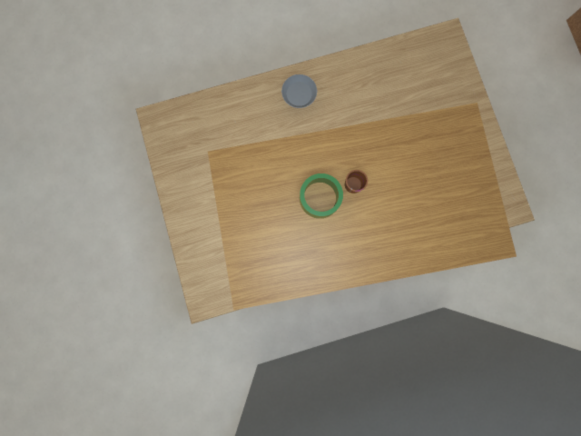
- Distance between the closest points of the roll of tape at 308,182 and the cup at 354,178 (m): 0.013 meters
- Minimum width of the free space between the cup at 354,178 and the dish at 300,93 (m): 0.191 meters
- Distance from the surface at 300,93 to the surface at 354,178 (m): 0.246 meters
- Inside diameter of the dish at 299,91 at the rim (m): 0.082 meters
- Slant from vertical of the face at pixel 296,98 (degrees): 89 deg
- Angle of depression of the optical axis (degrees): 83 deg
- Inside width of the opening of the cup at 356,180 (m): 0.044 meters
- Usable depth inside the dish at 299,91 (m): 0.015 meters
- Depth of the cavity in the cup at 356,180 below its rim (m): 0.043 meters
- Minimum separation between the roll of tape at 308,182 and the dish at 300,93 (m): 0.169 meters
